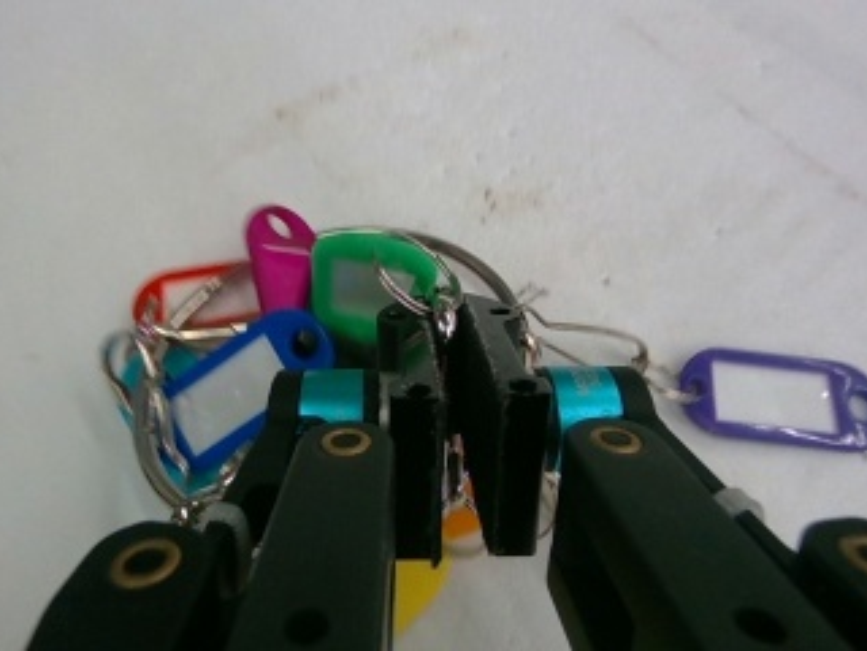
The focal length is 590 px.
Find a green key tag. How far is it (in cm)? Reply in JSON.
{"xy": [340, 250], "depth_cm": 12.2}
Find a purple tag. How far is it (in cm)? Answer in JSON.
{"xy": [781, 400], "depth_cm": 14.1}
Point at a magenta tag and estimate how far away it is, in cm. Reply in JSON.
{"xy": [280, 264], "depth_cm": 13.8}
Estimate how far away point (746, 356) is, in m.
0.145
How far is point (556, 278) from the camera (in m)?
0.160
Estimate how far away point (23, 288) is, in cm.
16.2
